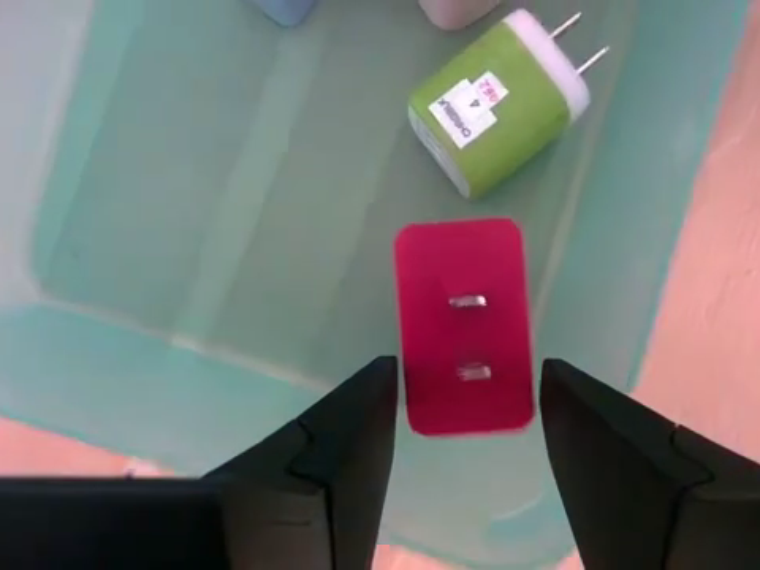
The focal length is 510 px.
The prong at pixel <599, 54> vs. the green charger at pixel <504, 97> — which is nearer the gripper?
the green charger

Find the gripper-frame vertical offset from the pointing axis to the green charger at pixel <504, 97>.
up: 0.057 m

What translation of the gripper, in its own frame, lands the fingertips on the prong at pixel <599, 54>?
right: 0.046 m; up: 0.070 m; forward: 0.079 m

